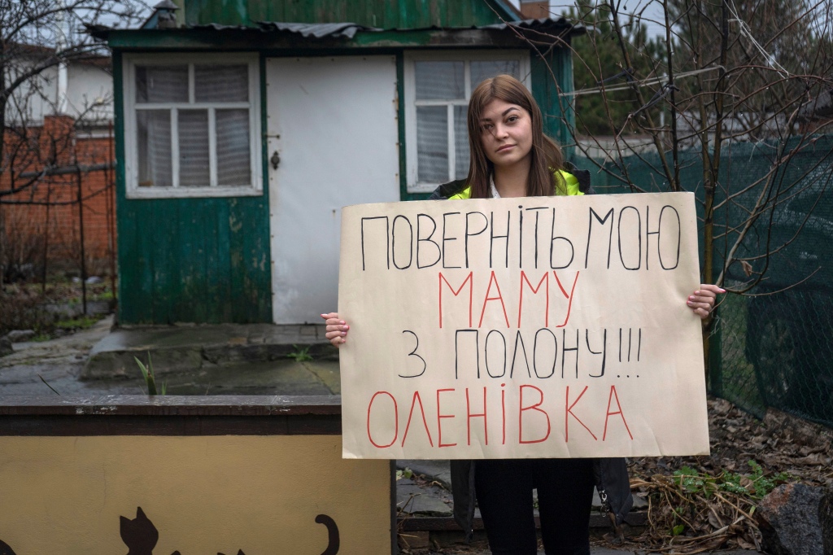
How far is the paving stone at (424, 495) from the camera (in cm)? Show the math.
Opposite edges: (396, 496), (451, 500)
Physical span ≈ 27.1 cm
Apparent span = √((451 − 396)² + (500 − 496)²) = 55 px
Focal length ≈ 790 px
Distance = focal length × physical span / apparent span = 790 × 27.1 / 55 = 389.3 cm
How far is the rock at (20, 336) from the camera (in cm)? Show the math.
Opposite edges: (6, 336), (34, 335)
Physical span ≈ 32.0 cm
Apparent span = √((34 − 6)² + (336 − 335)²) = 28 px
Distance = focal length × physical span / apparent span = 790 × 32.0 / 28 = 902.9 cm
